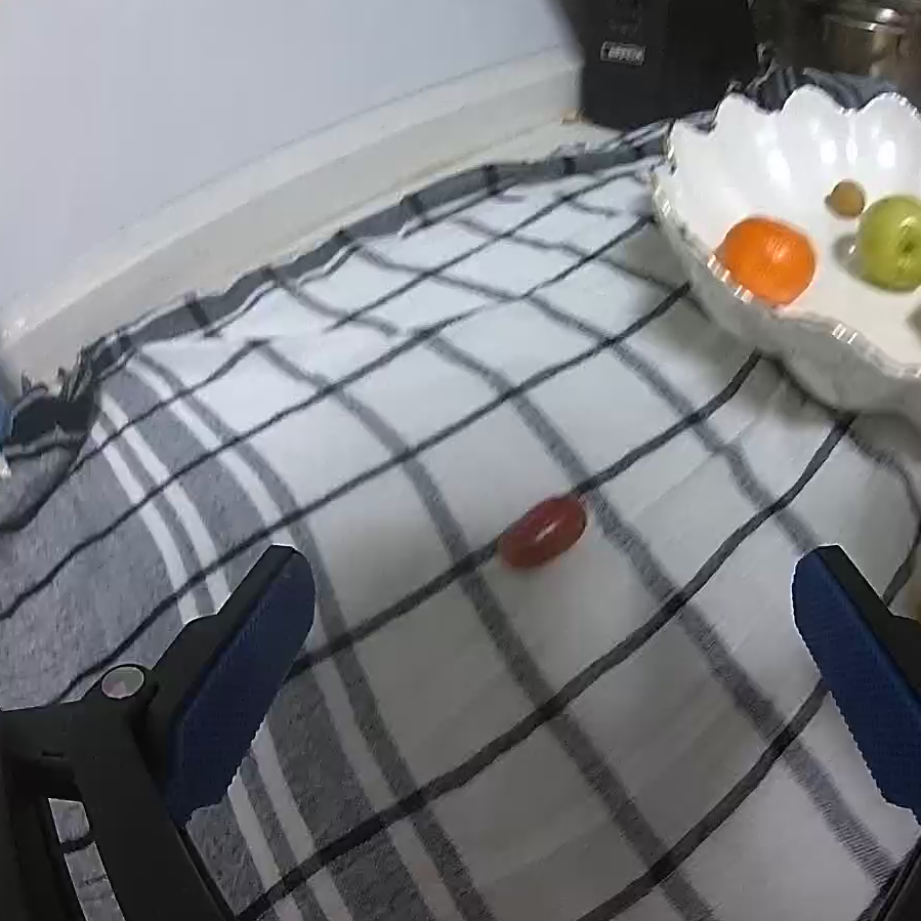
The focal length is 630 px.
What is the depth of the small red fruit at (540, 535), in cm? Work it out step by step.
True size ≈ 3.5 cm
Edge pixels: (504, 564), (583, 502)
Size in the image = √((583 - 504)² + (564 - 502)²) = 100 px
Distance = focal length · true size / size in the image = 630 · 3.5 / 100 = 22.1 cm
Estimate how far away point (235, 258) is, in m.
0.39
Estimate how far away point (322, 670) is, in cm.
18.9
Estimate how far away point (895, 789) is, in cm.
6.2
